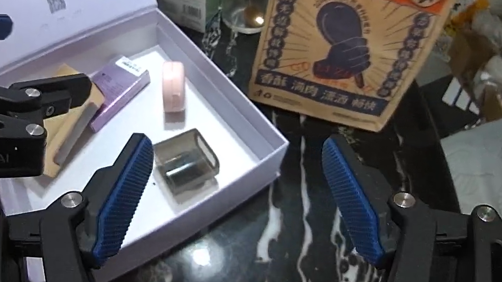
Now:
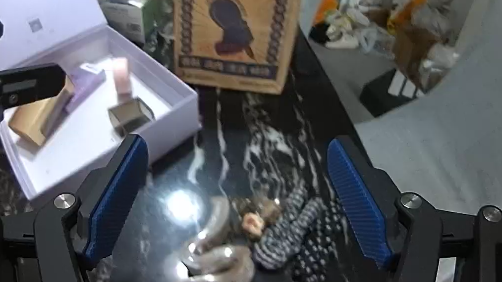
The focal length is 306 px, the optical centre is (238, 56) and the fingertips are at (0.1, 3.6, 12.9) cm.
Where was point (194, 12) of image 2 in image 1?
[294, 15]
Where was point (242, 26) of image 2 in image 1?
[359, 46]
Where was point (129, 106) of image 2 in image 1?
[182, 139]
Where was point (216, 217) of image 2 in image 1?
out of view
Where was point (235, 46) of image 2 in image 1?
[342, 71]
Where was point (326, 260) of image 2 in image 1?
out of view
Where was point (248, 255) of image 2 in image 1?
out of view
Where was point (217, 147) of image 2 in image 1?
[300, 209]
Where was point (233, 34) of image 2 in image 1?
[343, 54]
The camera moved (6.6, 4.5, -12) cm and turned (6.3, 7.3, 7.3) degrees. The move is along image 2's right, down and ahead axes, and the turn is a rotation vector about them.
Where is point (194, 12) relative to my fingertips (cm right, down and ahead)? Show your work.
In image 1: (294, 15)
Lens distortion: small
With the camera's turn undone = (294, 15) rotated by (-6.3, -7.3, -7.3) degrees = (251, 45)
Disparity in x = 251 - 194 = 57 px
Pixels from centre = 251 - 238 = 13 px
Depth = (focal length * move right - pixels from centre * move ahead) / disparity = (306 * 6.6 - 13 * (-12)) / 57 = (2019.6 - (-156)) / 57 = 2175.6 / 57 = 38.2 cm
Right of the camera = (x - centre x) * depth / focal length = (194 - 238) * 38.2 / 306 = -5.5 cm
Down from the camera = (y - centre y) * depth / focal length = (12 - 56) * 38.2 / 306 = -5.5 cm
From the fingertips = (right, down, depth) - fingertips = (-5.5, -5.5, 38.2) - (0.1, 3.6, 12.9) = (-5.6, -9.1, 25.3) cm
Between the fingers? no
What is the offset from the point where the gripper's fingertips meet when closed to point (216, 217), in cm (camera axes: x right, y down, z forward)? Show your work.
In image 1: out of view, so can't triangulate
Estimated depth ~ 24.1 cm
Right of the camera ~ -1.9 cm
Down from the camera ~ 14.1 cm
From the fingertips = (right, down, depth) - fingertips = (-1.9, 14.1, 24.1) - (0.1, 3.6, 12.9) = (-2.0, 10.5, 11.2) cm
Between the fingers? no
